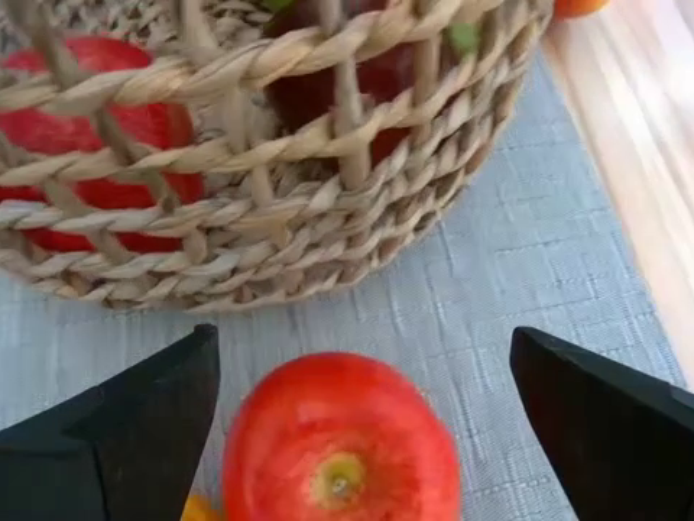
**Question:** Depth comparison between the spot at pixel (324, 68) and the spot at pixel (613, 340): which is farther?
**Answer:** spot at pixel (613, 340)

**Question:** how about the spot at pixel (589, 478), is it farther than 20 cm from the camera
**Answer:** nope

**Question:** How far does the spot at pixel (545, 94) lie from the point of view of this shot in cm?
**Answer:** 26.4

**Question:** What is the Euclidean distance between the spot at pixel (297, 394) and the spot at pixel (589, 478) in cm?
**Answer:** 7.7

**Question:** Depth estimate for the spot at pixel (208, 38), please. Give it in cm.
**Answer:** 8.9

**Question:** How far is the spot at pixel (636, 436) located from the spot at pixel (324, 68) in cm?
**Answer:** 9.2

